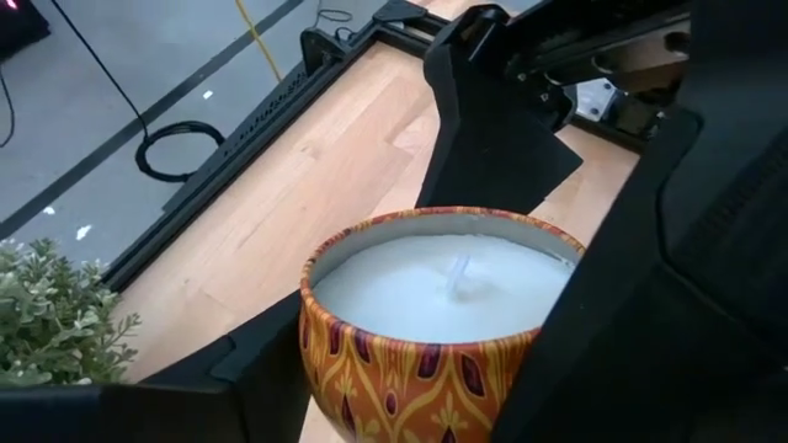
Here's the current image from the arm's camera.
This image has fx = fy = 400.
If I'm looking through this camera, how far away is the orange patterned candle tin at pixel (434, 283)? Reply in plain English.
It's roughly 3.3in from the lens.

I'd like to know the vertical offset, gripper frame, from my fingers' line to the orange patterned candle tin. Reply in plain English.
0.6in up in the tool frame.

